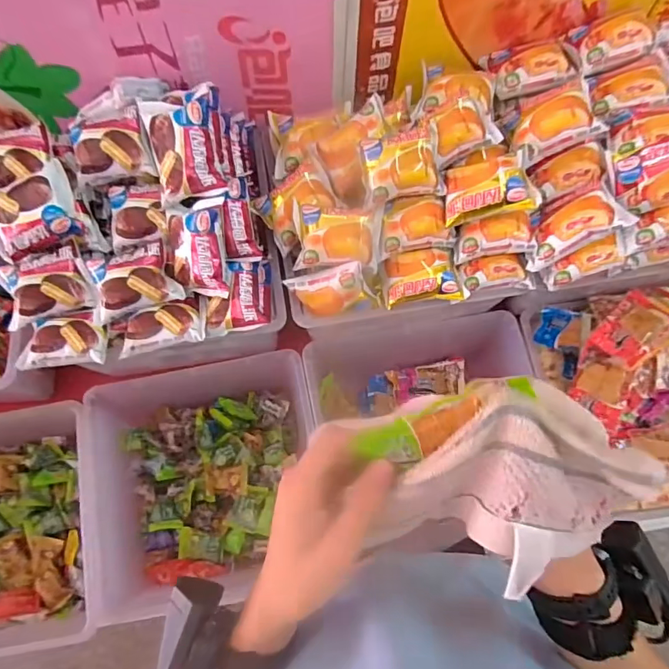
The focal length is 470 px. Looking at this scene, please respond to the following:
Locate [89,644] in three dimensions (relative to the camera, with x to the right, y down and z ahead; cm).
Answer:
(-68.7, 86.8, 117.6)

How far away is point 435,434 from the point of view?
0.859 ft

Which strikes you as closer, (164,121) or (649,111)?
(164,121)

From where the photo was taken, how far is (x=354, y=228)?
541mm

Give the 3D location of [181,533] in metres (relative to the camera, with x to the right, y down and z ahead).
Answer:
(-0.214, 0.280, 0.612)

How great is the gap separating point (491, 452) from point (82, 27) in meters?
0.55

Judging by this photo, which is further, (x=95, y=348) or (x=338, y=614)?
(x=95, y=348)

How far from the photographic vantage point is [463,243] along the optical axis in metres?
0.56

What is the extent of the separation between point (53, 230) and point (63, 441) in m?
0.34

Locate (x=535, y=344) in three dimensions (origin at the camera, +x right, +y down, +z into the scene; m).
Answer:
(0.274, 0.019, 0.659)

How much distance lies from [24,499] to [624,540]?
71.4 cm

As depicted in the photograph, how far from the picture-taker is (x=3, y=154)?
501mm

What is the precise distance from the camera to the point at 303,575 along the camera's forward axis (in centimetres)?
26.8

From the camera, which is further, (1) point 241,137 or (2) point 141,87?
(1) point 241,137

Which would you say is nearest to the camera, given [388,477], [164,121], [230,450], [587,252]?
[388,477]

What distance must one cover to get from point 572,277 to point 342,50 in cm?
37.1

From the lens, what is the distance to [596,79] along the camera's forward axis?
0.59 metres

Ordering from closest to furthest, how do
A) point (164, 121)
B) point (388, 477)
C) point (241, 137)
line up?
1. point (388, 477)
2. point (164, 121)
3. point (241, 137)

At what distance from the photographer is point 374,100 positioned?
0.56 m

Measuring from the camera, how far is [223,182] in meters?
0.51

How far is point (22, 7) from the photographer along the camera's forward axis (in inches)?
18.20

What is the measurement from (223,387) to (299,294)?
30.5 centimetres

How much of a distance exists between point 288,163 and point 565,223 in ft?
1.04
